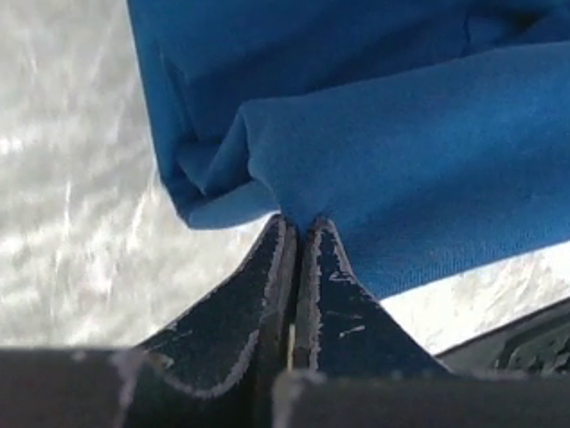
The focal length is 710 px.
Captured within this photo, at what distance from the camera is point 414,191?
16.4cm

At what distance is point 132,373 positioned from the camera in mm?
39

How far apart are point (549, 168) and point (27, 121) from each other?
0.170 metres

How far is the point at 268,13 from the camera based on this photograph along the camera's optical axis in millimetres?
253

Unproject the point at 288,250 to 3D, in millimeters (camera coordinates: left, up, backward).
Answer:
(-1, -6, -122)

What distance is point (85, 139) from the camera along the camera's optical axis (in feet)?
0.846

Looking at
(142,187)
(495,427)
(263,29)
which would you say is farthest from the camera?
(142,187)

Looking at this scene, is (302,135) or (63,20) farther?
(63,20)

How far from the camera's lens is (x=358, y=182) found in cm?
15.9

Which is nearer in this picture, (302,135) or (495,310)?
(302,135)

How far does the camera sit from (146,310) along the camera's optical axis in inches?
12.64

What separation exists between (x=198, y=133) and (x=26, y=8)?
75 mm

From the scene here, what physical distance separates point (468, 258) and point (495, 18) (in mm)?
173

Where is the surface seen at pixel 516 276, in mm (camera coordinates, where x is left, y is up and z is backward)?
(-162, -43, -485)

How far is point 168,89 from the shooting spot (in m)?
0.254

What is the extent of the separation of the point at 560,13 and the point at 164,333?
29.2 cm

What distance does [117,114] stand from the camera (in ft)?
0.849

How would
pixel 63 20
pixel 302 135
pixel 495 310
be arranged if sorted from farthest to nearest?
1. pixel 495 310
2. pixel 63 20
3. pixel 302 135

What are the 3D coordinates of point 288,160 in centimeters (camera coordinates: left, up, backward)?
(-0.1, 1.2, -15.9)

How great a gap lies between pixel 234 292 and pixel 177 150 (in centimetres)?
17.5

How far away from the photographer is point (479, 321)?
49.1cm

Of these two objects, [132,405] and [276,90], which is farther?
[276,90]

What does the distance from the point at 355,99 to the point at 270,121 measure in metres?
0.021
